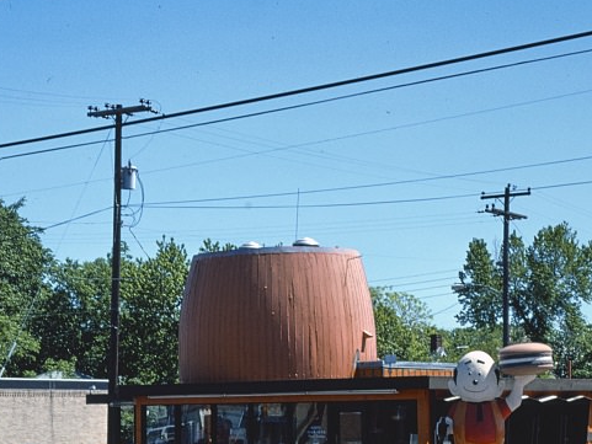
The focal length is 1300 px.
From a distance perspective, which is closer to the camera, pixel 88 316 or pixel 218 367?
pixel 218 367

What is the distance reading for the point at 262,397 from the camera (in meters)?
29.1

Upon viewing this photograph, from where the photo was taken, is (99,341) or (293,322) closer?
(293,322)

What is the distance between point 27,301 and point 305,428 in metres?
52.1

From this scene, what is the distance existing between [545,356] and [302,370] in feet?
21.5

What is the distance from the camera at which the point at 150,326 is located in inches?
2376

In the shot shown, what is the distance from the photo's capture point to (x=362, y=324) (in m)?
30.7

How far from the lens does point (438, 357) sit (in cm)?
3469

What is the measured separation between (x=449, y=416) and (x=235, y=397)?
4.88m

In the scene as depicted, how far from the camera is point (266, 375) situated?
1168 inches

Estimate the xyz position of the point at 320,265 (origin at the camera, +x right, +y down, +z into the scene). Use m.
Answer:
(0.56, 0.99, 30.04)

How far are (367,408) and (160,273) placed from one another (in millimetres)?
33345

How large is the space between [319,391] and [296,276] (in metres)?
3.17

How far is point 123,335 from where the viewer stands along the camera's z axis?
61.2 meters

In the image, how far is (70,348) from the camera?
77742 millimetres

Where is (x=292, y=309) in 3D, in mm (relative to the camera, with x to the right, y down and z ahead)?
(-85, 1996, 29775)

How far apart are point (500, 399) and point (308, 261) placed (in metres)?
6.08

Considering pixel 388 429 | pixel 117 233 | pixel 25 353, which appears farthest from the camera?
pixel 25 353

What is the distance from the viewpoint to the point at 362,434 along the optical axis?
28078 mm

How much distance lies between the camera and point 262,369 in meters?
29.7

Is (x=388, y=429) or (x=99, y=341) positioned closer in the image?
(x=388, y=429)

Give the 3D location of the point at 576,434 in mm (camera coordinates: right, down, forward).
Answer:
(6787, 5160, 31786)

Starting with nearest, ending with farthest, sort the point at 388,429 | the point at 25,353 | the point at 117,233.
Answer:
the point at 388,429 → the point at 117,233 → the point at 25,353
